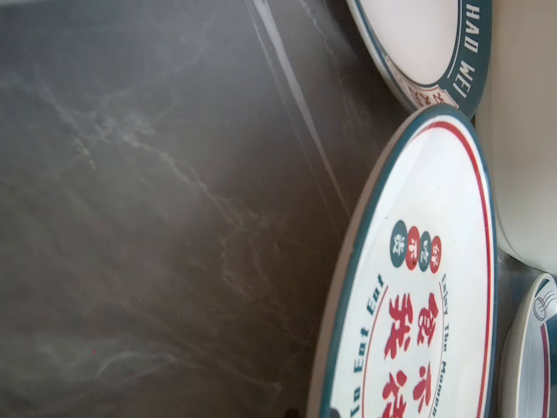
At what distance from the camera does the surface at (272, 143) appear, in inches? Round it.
5 inches
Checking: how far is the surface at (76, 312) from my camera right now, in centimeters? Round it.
8 centimeters
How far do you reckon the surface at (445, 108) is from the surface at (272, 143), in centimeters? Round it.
7 centimeters
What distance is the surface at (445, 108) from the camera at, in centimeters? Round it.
14 centimeters
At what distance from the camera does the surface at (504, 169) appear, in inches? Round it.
9 inches
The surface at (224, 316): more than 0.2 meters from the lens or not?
No
